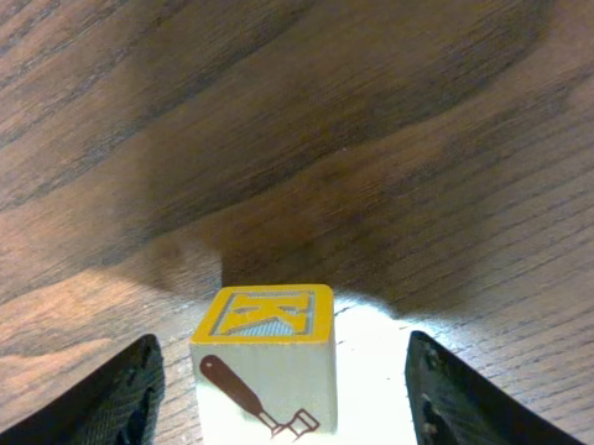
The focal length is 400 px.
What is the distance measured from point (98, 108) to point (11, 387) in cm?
9.7

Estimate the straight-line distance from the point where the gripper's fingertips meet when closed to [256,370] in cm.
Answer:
1.3

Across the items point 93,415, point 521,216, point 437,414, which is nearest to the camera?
point 93,415

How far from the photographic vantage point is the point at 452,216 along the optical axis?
0.10m

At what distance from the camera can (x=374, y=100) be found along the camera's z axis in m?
0.10

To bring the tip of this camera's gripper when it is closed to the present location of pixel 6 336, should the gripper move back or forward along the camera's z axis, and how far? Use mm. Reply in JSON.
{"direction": "forward", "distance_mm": 26}

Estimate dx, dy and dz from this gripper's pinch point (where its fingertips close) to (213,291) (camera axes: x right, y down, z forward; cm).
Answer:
(-1.8, -1.5, 1.7)

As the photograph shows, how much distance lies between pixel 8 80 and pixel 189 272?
0.229 ft

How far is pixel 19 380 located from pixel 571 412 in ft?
0.54

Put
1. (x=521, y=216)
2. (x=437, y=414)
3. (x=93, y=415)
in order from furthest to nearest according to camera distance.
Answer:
(x=521, y=216), (x=437, y=414), (x=93, y=415)

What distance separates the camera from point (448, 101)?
0.10m

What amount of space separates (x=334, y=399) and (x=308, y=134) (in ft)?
0.20

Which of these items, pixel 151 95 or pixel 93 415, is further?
pixel 151 95

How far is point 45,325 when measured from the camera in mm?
119

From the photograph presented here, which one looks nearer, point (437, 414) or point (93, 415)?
point (93, 415)

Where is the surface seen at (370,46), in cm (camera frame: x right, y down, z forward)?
(1.7, -4.1, 9.4)

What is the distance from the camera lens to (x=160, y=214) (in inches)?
4.23

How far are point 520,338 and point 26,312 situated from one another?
14.2 centimetres

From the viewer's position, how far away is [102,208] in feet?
0.35

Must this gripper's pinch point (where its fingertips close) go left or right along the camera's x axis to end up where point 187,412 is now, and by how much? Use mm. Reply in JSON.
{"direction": "left", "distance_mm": 29}

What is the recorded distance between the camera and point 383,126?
0.322ft

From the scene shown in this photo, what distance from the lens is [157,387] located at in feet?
0.30

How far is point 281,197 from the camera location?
0.10 metres

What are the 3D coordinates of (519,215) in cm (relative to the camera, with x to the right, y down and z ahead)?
(5.4, -0.2, 10.1)

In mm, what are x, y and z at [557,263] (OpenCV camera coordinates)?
(65, 10, 103)

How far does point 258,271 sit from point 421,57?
0.219 feet
